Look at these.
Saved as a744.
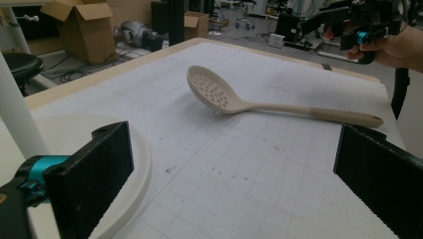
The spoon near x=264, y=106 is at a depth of 0.366 m.
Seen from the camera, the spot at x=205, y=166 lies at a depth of 0.256 m.
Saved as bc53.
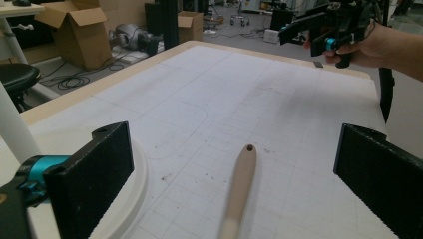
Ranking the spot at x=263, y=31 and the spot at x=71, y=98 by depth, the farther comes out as the spot at x=263, y=31.
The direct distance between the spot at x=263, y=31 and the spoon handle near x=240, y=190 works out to 3.588 m.
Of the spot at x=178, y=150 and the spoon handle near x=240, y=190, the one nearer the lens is the spoon handle near x=240, y=190.
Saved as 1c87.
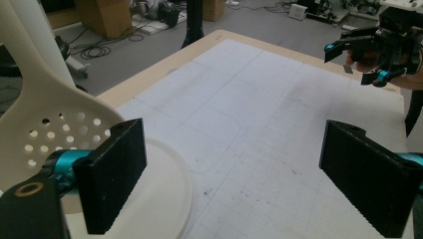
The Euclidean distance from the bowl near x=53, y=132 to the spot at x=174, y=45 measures 2.078 m.
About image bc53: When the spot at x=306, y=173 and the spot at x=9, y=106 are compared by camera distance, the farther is the spot at x=306, y=173.
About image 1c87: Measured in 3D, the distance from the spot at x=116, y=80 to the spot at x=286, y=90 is 1.422 m.
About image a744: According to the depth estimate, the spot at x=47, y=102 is 0.343 m from the camera.
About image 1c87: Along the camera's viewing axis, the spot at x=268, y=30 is 2.502 m out.
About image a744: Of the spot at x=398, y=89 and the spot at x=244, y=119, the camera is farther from the spot at x=398, y=89.
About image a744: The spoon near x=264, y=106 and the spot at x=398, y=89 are 0.286 m apart.
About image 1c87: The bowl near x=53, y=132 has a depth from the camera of 0.173 m.
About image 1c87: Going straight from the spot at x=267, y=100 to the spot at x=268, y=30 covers 2.319 m.
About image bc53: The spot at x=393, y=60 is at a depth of 0.362 m.
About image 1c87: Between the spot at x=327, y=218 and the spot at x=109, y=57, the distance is 1.985 m.
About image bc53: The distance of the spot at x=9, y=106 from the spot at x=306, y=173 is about 0.317 m.
